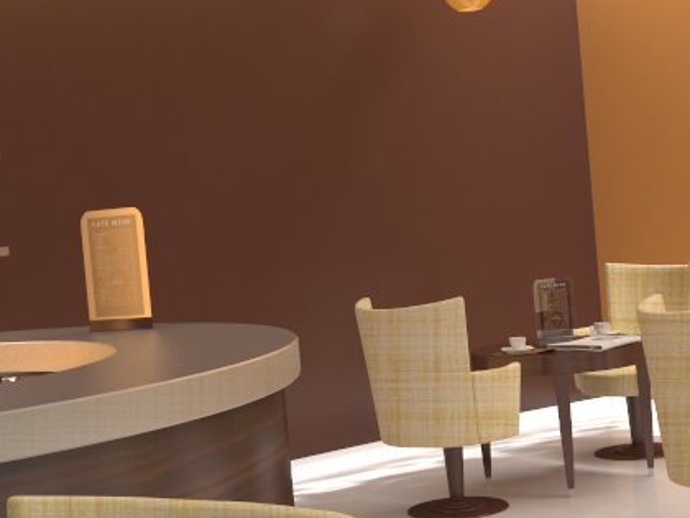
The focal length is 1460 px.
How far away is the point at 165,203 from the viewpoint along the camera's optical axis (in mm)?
7489

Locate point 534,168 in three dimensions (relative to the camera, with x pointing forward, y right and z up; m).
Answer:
(9.12, 1.19, 0.57)

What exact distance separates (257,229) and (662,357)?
126 inches

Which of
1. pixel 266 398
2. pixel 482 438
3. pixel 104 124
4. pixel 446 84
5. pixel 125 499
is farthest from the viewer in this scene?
pixel 446 84

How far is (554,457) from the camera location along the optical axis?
7.94m

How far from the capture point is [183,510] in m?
2.38

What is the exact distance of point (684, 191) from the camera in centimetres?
868

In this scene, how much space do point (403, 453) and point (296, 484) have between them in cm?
92

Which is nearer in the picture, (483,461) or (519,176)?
(483,461)

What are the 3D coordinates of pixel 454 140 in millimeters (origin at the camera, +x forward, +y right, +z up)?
(8782, 659, 713)

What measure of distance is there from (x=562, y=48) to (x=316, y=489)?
11.1ft

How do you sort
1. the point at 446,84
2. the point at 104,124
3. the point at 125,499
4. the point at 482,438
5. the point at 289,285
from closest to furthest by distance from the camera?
the point at 125,499 → the point at 482,438 → the point at 104,124 → the point at 289,285 → the point at 446,84

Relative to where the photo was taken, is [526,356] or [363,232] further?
[363,232]

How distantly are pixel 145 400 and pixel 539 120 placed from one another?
6.34 meters

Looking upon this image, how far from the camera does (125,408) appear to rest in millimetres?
3107

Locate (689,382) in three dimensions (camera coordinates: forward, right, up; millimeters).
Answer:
(5095, 1206, -432)

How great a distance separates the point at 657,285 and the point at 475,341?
1.25 meters

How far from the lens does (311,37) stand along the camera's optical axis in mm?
8185

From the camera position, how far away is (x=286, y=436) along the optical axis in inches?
158

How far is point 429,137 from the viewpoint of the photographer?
8.68m

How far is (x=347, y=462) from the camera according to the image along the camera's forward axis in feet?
27.4

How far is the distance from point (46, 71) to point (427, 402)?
7.90 ft

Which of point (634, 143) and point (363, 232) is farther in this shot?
point (634, 143)
